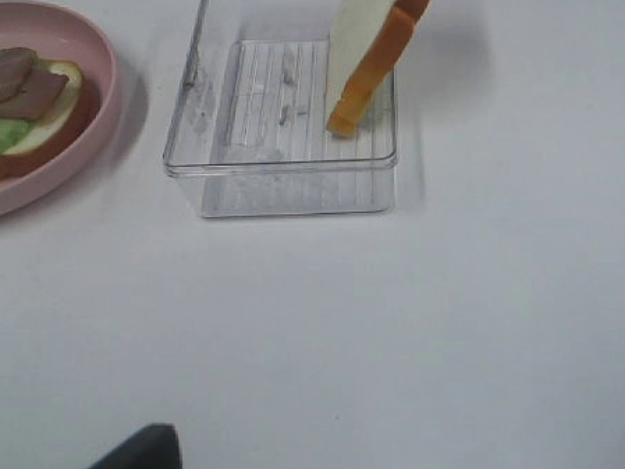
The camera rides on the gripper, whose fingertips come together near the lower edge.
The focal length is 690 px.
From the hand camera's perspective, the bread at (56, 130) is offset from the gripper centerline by 4 mm up.
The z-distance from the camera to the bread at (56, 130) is 445 mm.
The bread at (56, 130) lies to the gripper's left.
